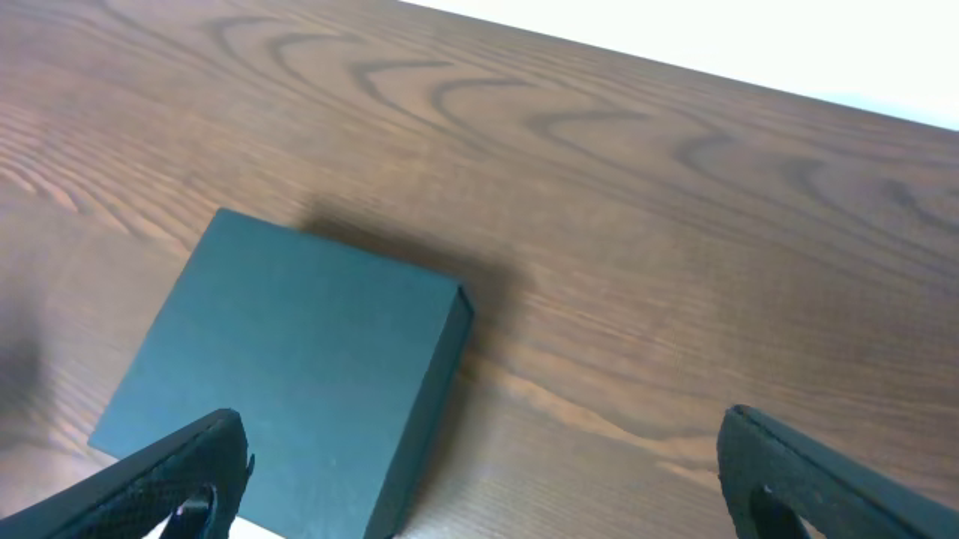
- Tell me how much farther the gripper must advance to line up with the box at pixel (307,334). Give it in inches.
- 8.0 in.
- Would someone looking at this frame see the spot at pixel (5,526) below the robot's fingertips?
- Yes.
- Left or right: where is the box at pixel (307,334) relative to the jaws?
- Left.
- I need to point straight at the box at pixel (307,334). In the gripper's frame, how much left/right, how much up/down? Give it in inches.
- 4.4 in to the left, then 4.1 in down.
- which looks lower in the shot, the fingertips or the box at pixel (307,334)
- The fingertips.
